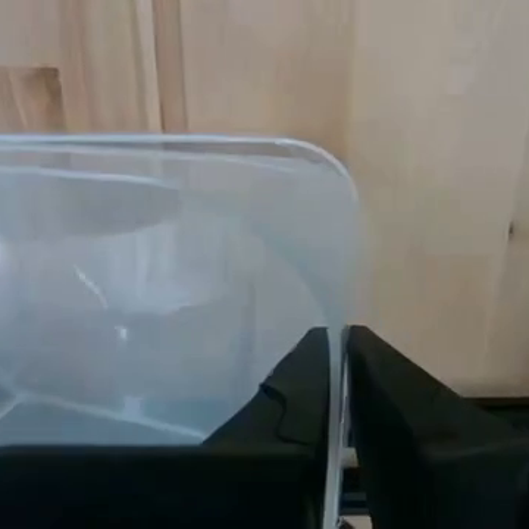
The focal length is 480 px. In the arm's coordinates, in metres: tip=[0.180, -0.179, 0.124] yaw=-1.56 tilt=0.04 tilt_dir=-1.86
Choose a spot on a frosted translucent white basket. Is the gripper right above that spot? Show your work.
Frosted translucent white basket: at (106, 279)
Where the gripper would land: (312, 212)
Gap right in the image ≈ -0.102 m
Gap up in the image ≈ -0.032 m
Image right, in the arm's axes = (cos(yaw), sin(yaw)) = (cos(-1.56), sin(-1.56)) = (0.011, -1.000)
Image up, in the arm's axes = (-sin(yaw), cos(yaw)) = (1.000, 0.011)
Move = gap right × image right + gap up × image up = -0.102 × (0.011, -1.000) + (-0.032) × (1.000, 0.011) = (-0.033, 0.102) m
New position = tip + move = (0.180, -0.179) + (-0.033, 0.102) = (0.147, -0.077) m
Distance to move = √((-0.033)² + 0.102²) = 0.107 m
Lined up (within 0.02 m)? 0.107 ≥ 0.02, so no
